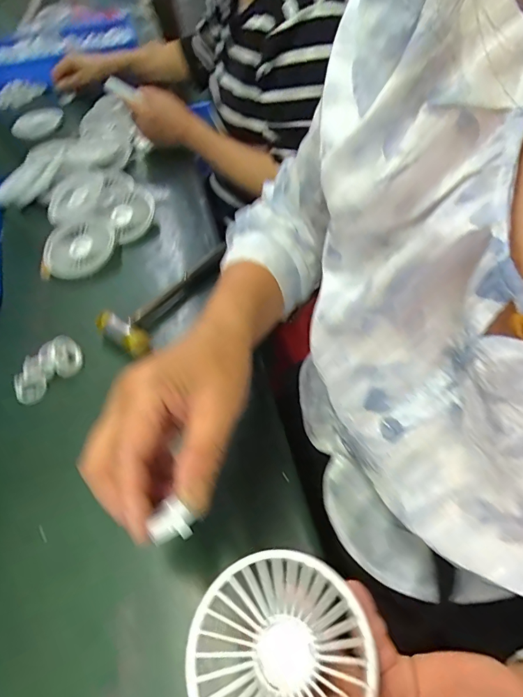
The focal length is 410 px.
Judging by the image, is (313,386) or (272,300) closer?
(272,300)

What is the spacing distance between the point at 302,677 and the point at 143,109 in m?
0.69

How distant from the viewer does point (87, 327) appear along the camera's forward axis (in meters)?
0.45

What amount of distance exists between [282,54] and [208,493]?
548mm

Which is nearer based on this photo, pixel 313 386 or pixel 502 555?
pixel 502 555

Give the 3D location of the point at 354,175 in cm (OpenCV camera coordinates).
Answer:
(5.3, -10.0, 23.5)

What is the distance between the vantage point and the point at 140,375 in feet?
0.75

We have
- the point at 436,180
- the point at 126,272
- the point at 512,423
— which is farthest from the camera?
the point at 126,272

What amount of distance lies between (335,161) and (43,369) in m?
0.33

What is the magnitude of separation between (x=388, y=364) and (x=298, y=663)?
16.4 centimetres

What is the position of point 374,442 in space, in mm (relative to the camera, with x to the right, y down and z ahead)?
(73, 61, 264)

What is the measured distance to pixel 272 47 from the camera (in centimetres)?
51.6

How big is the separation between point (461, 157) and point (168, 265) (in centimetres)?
38.3

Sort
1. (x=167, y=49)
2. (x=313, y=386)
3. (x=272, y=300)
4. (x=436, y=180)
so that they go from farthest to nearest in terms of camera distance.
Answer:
(x=167, y=49) > (x=313, y=386) > (x=272, y=300) > (x=436, y=180)

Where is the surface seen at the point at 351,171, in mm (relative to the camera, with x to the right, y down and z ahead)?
(52, -102, 235)

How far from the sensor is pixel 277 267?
0.35 m

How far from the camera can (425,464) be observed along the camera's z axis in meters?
0.25

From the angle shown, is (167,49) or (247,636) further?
(167,49)

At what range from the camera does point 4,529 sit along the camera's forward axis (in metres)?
0.32

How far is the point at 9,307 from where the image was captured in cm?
45.7

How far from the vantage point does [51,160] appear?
0.63 m

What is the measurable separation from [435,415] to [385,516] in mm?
146

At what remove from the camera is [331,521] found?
1.225 ft
